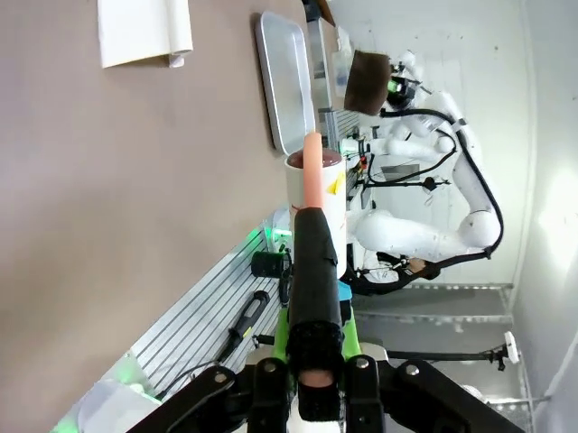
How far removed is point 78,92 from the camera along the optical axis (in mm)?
288

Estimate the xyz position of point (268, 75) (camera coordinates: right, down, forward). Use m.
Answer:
(-0.044, -0.323, 0.676)

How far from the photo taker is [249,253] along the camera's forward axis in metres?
0.96

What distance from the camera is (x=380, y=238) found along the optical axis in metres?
0.93

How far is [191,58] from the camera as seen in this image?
1.531 ft

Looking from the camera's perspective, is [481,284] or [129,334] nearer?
[129,334]

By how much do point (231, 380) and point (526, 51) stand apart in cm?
391.3

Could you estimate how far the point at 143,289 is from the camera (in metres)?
0.40

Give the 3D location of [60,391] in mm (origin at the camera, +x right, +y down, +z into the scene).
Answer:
(-246, 183, 258)

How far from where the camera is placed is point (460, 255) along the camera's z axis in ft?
2.90

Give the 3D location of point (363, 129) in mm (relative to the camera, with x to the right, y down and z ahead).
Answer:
(664, -819, 2789)

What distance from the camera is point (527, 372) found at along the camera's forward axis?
8.544ft

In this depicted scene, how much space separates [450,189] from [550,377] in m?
2.33

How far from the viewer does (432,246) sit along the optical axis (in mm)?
902

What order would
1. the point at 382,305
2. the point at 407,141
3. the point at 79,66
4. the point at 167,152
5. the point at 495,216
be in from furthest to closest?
the point at 382,305 > the point at 407,141 > the point at 495,216 > the point at 167,152 > the point at 79,66

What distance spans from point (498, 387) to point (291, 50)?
3.42m

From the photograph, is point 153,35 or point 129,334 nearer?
point 153,35

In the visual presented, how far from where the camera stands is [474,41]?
271.4 cm

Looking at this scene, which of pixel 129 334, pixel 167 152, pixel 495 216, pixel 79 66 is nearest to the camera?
pixel 79 66

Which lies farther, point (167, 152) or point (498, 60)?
point (498, 60)

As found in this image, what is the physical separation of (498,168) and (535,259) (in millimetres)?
1100

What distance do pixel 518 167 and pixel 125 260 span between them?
12.745 ft

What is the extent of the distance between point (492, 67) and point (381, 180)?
6.301 ft
